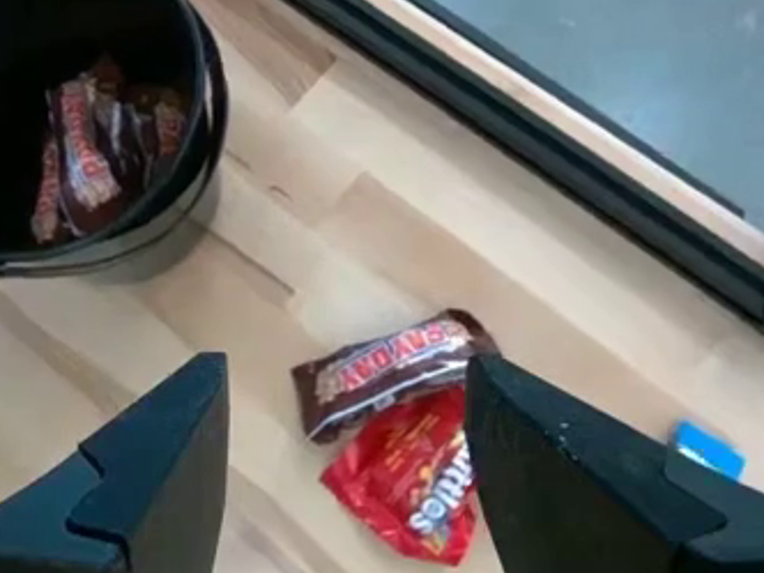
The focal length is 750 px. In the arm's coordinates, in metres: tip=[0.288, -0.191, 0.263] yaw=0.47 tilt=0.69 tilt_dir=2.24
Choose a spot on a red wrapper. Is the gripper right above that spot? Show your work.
Red wrapper: pixel (399, 477)
Going straight down, the gripper lands at: (404, 475)
Gap right in the image ≈ -0.002 m
Gap up in the image ≈ 0.000 m
Image right, in the arm's axes = (cos(yaw), sin(yaw)) = (cos(0.47), sin(0.47)) = (0.892, 0.453)
Image up, in the arm's axes = (-sin(yaw), cos(yaw)) = (-0.453, 0.892)
Move = gap right × image right + gap up × image up = -0.002 × (0.892, 0.453) + 0.000 × (-0.453, 0.892) = (-0.002, -0.001) m
Target = tip + move = (0.288, -0.191) + (-0.002, -0.001) = (0.286, -0.192) m
Distance to move = √((-0.002)² + (-0.001)²) = 0.002 m
Lined up (within 0.02 m)? 0.002 < 0.02, so yes
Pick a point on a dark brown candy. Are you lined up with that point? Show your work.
Dark brown candy: pixel (403, 364)
Going straight down, the gripper lands at: (404, 475)
Gap right in the image ≈ 0.002 m
Gap up in the image ≈ 0.050 m
Image right, in the arm's axes = (cos(yaw), sin(yaw)) = (cos(0.47), sin(0.47)) = (0.892, 0.453)
Image up, in the arm's axes = (-sin(yaw), cos(yaw)) = (-0.453, 0.892)
Move = gap right × image right + gap up × image up = 0.002 × (0.892, 0.453) + 0.050 × (-0.453, 0.892) = (-0.021, 0.046) m
Target = tip + move = (0.288, -0.191) + (-0.021, 0.046) = (0.267, -0.145) m
Distance to move = √((-0.021)² + 0.046²) = 0.051 m
Lined up (within 0.02 m)? 0.051 ≥ 0.02, so no
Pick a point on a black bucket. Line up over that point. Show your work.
Black bucket: pixel (56, 1)
Going straight down, the gripper lands at: (404, 475)
Gap right in the image ≈ -0.152 m
Gap up in the image ≈ 0.212 m
Image right, in the arm's axes = (cos(yaw), sin(yaw)) = (cos(0.47), sin(0.47)) = (0.892, 0.453)
Image up, in the arm's axes = (-sin(yaw), cos(yaw)) = (-0.453, 0.892)
Move = gap right × image right + gap up × image up = -0.152 × (0.892, 0.453) + 0.212 × (-0.453, 0.892) = (-0.232, 0.120) m
Target = tip + move = (0.288, -0.191) + (-0.232, 0.120) = (0.056, -0.071) m
Distance to move = √((-0.232)² + 0.120²) = 0.261 m
Lined up already (within 0.02 m)? 0.261 ≥ 0.02, so no
